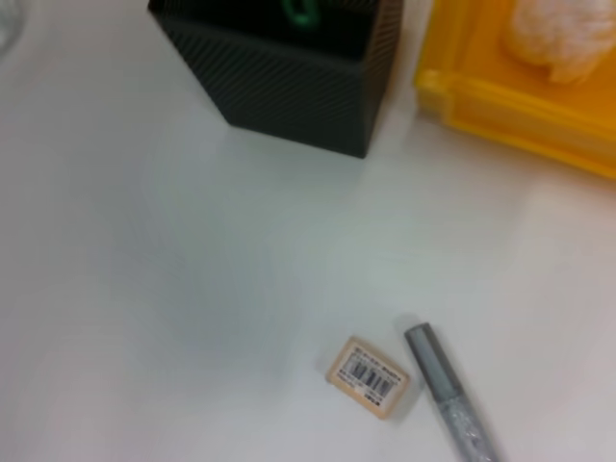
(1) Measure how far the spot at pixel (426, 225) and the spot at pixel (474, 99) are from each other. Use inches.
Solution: around 2.7 inches
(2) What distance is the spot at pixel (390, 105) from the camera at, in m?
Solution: around 0.288 metres
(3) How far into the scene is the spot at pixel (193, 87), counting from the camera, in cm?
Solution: around 29.8 centimetres
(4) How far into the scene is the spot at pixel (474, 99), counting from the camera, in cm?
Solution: around 22.7 centimetres
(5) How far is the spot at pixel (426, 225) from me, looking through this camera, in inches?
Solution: around 10.9 inches
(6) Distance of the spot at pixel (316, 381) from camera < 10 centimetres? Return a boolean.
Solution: false
